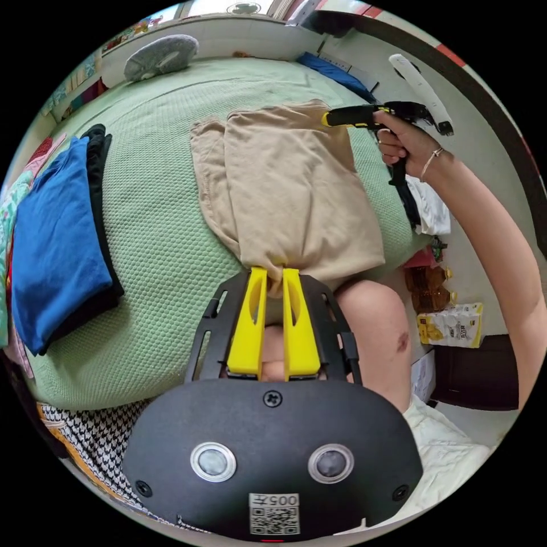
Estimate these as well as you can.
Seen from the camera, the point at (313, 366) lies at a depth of 64 mm.
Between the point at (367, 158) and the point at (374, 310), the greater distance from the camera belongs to the point at (367, 158).
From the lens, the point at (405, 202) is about 337 mm away.
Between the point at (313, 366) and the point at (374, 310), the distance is 195 mm.
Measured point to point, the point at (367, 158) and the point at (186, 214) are 472 mm apart.
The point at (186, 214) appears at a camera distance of 206 mm.
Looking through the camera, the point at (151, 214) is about 191 mm away.
